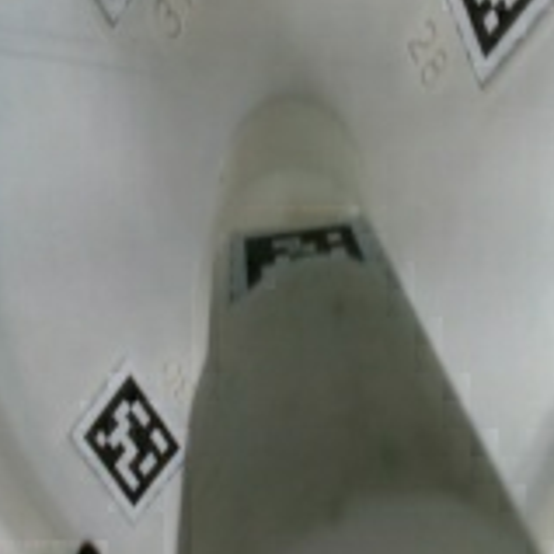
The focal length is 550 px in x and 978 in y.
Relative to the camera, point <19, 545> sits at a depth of 0.155 metres.
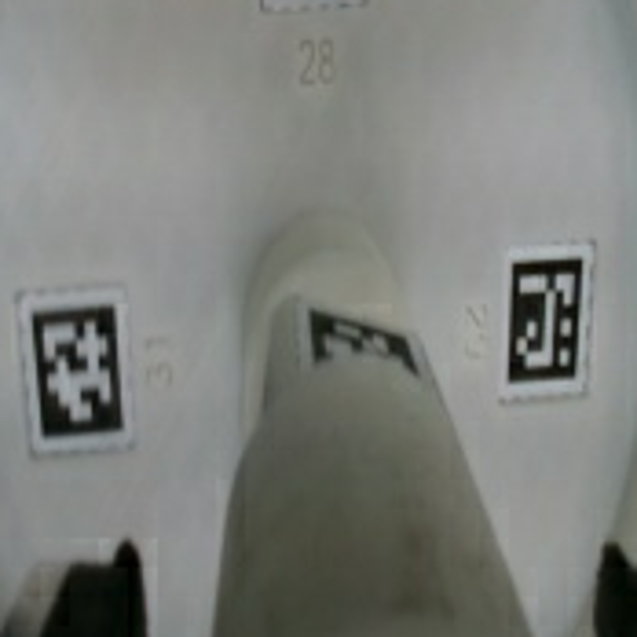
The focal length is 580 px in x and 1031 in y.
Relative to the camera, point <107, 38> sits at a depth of 0.131 metres.
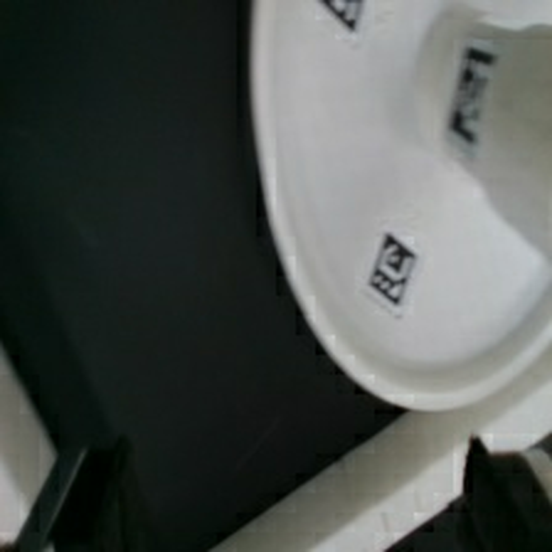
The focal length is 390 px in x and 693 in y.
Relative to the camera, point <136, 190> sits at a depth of 0.195 metres.
